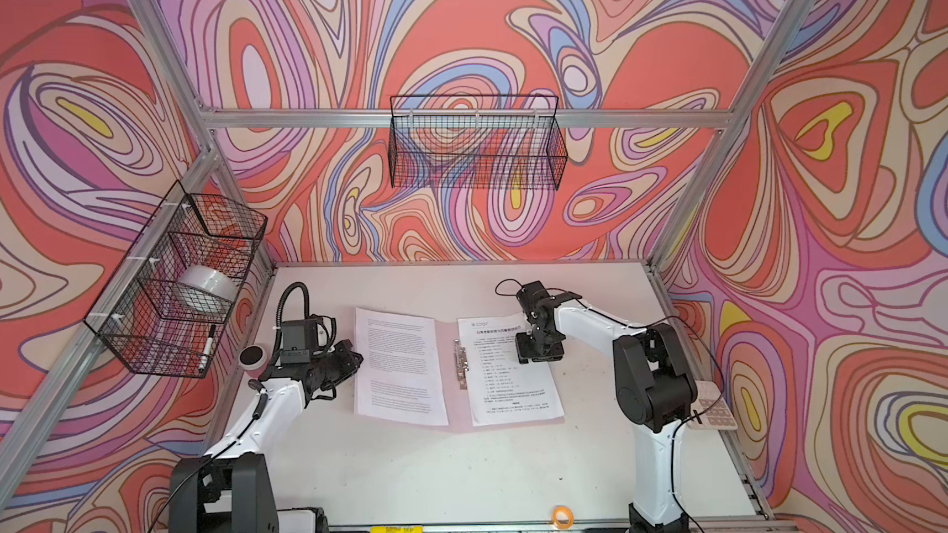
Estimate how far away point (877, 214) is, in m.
0.626
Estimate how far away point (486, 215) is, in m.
1.160
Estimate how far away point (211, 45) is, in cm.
82.3
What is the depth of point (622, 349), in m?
0.569
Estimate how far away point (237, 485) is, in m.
0.423
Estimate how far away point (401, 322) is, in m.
1.052
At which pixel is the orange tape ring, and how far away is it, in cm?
(559, 510), 79.0 cm
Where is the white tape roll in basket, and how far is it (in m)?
(209, 289), 0.735 m
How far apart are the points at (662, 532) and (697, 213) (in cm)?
82.4
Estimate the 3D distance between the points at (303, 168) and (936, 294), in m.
1.197
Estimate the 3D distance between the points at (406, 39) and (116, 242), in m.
0.664
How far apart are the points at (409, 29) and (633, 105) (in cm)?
53.5
